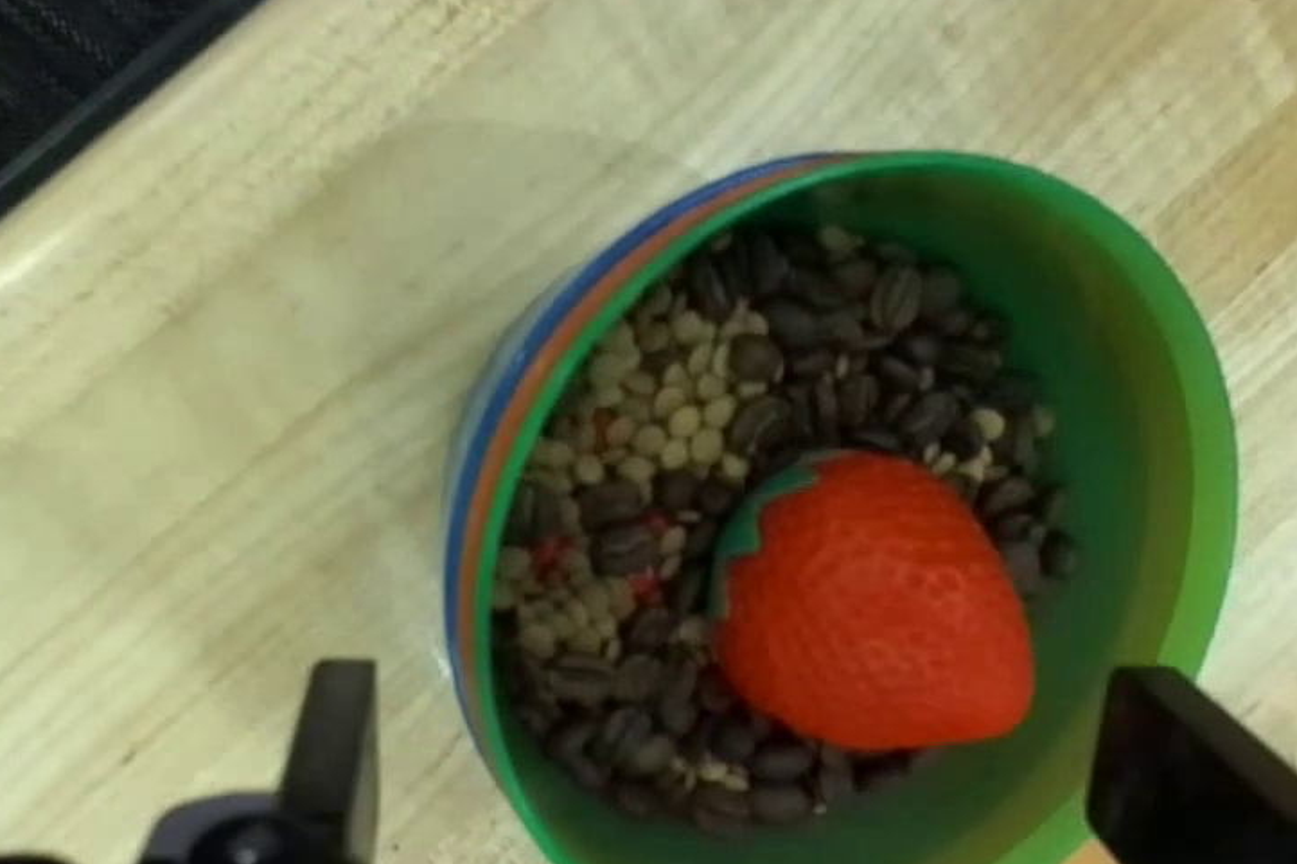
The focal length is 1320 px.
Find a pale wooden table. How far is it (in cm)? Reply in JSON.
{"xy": [155, 370], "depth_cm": 20.9}
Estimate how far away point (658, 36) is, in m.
0.217
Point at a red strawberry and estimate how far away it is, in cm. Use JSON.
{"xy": [872, 611], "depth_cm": 18.6}
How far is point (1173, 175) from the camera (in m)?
0.254
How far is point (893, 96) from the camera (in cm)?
23.2
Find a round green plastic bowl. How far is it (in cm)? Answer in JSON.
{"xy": [1118, 403], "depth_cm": 21.5}
